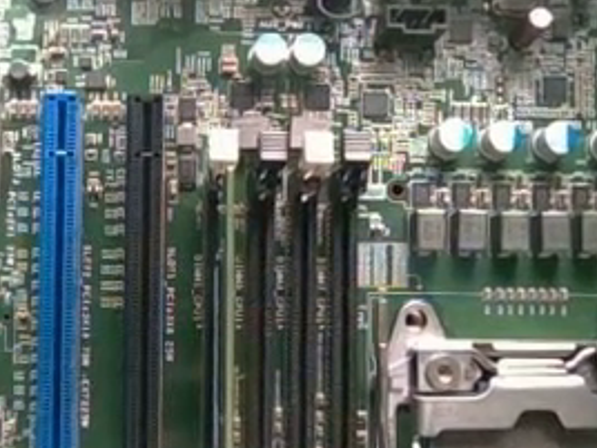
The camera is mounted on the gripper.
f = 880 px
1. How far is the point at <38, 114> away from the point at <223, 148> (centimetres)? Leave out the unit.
5.1
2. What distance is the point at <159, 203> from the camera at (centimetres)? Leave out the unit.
21.4
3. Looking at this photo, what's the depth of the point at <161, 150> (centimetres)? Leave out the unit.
21.3
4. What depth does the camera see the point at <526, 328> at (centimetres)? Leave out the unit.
23.0
